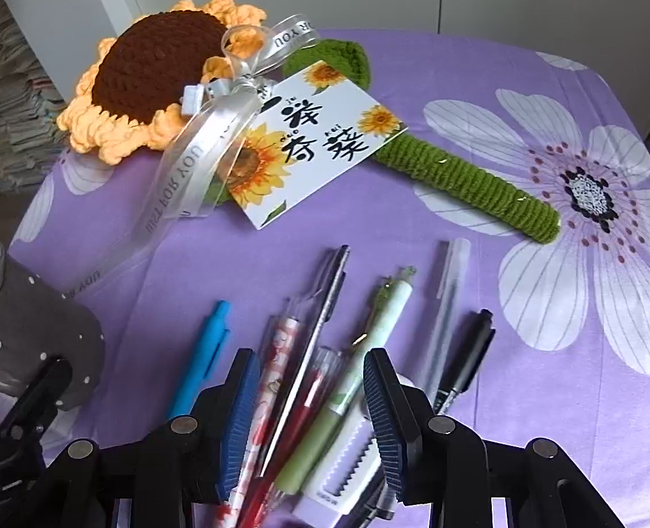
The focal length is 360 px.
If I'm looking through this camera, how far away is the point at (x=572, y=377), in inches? 5.9
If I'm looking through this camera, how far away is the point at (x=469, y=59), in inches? 11.2
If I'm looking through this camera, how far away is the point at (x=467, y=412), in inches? 5.9
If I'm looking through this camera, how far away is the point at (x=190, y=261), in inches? 8.1
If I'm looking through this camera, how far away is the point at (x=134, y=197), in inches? 9.3
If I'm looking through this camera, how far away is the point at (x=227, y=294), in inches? 7.6
